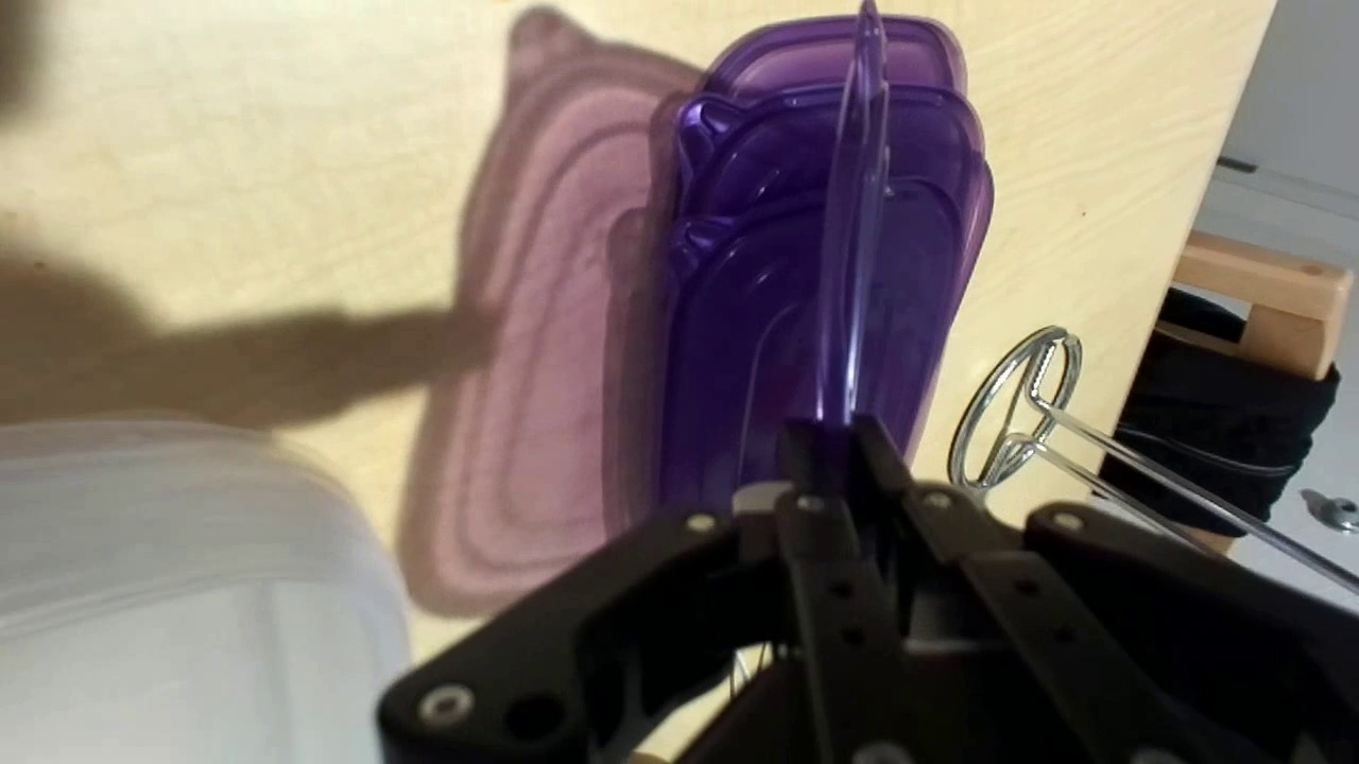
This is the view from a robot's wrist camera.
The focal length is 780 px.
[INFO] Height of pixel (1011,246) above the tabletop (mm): 0
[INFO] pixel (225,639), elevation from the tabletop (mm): 22
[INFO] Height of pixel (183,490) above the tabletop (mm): 72
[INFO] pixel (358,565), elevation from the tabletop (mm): 86
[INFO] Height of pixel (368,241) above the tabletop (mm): 0
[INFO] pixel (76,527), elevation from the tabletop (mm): 78
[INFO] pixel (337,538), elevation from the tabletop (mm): 82
